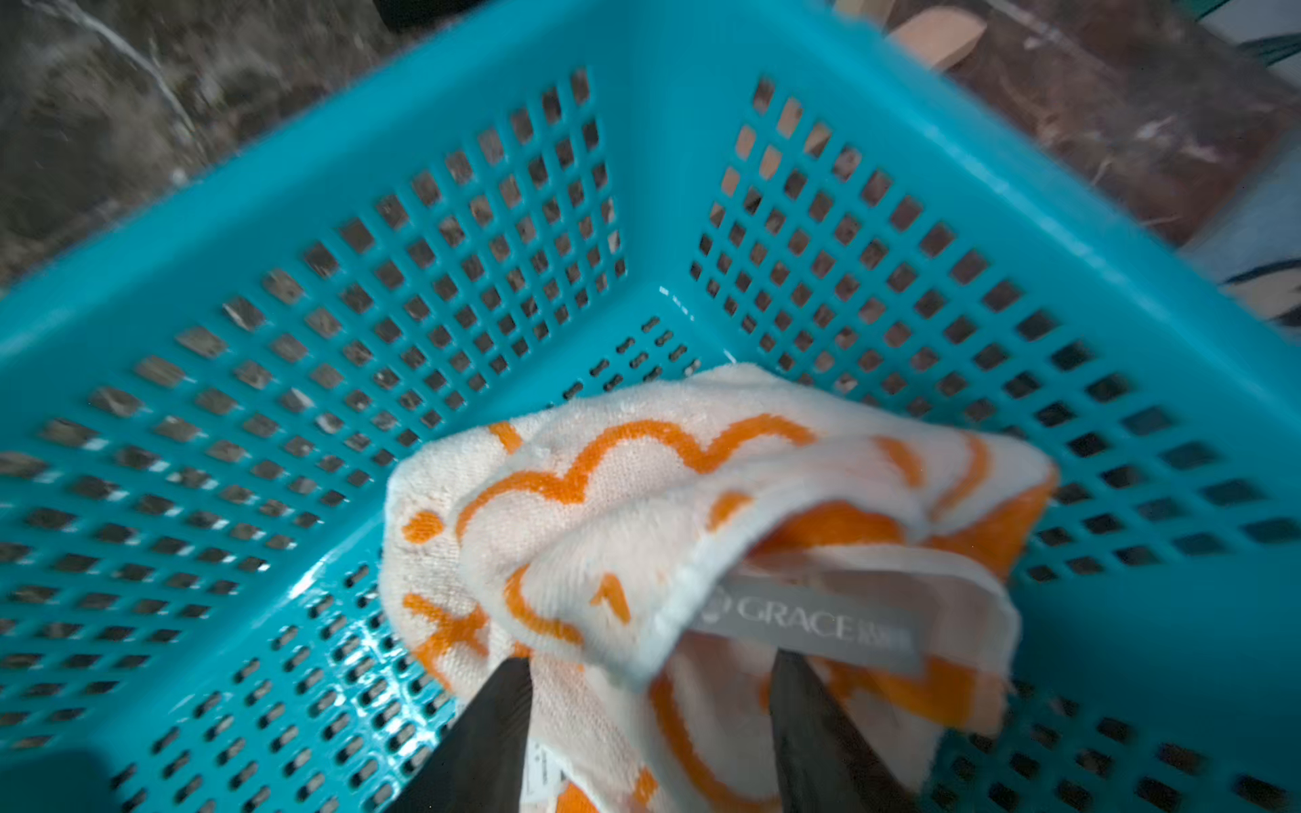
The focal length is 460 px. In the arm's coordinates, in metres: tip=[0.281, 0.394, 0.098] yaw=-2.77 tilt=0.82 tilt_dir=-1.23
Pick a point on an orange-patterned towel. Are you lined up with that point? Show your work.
Orange-patterned towel: at (571, 520)
Going straight down, the gripper lands at: (639, 645)
Gap right in the picture ≈ -0.020 m
Gap up in the picture ≈ 0.034 m
Picture right, in the arm's axes = (cos(yaw), sin(yaw)) = (cos(-2.77), sin(-2.77)) = (-0.932, -0.363)
Picture up, in the arm's axes = (-sin(yaw), cos(yaw)) = (0.363, -0.932)
Move = gap right × picture right + gap up × picture up = -0.020 × (-0.932, -0.363) + 0.034 × (0.363, -0.932) = (0.031, -0.024) m
New position = tip + move = (0.281, 0.394) + (0.031, -0.024) = (0.312, 0.370) m
Length of the move = √(0.031² + (-0.024)²) = 0.039 m
Lined up (within 0.02 m)? 0.039 ≥ 0.02, so no
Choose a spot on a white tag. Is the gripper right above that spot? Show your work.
White tag: at (544, 777)
Going straight down, the gripper lands at: (639, 645)
Gap right in the picture ≈ -0.030 m
Gap up in the picture ≈ -0.036 m
Picture right, in the arm's axes = (cos(yaw), sin(yaw)) = (cos(-2.77), sin(-2.77)) = (-0.932, -0.363)
Picture up, in the arm's axes = (-sin(yaw), cos(yaw)) = (0.363, -0.932)
Move = gap right × picture right + gap up × picture up = -0.030 × (-0.932, -0.363) + (-0.036) × (0.363, -0.932) = (0.015, 0.044) m
New position = tip + move = (0.281, 0.394) + (0.015, 0.044) = (0.296, 0.438) m
Length of the move = √(0.015² + 0.044²) = 0.046 m
Lined up (within 0.02 m)? 0.046 ≥ 0.02, so no
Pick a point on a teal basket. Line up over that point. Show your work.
Teal basket: at (526, 230)
Going straight down, the gripper lands at: (639, 645)
Gap right in the picture ≈ -0.040 m
Gap up in the picture ≈ 0.122 m
Picture right, in the arm's axes = (cos(yaw), sin(yaw)) = (cos(-2.77), sin(-2.77)) = (-0.932, -0.363)
Picture up, in the arm's axes = (-sin(yaw), cos(yaw)) = (0.363, -0.932)
Move = gap right × picture right + gap up × picture up = -0.040 × (-0.932, -0.363) + 0.122 × (0.363, -0.932) = (0.082, -0.099) m
New position = tip + move = (0.281, 0.394) + (0.082, -0.099) = (0.363, 0.295) m
Length of the move = √(0.082² + (-0.099)²) = 0.129 m
Lined up before moving (within 0.02 m)? 0.129 ≥ 0.02, so no
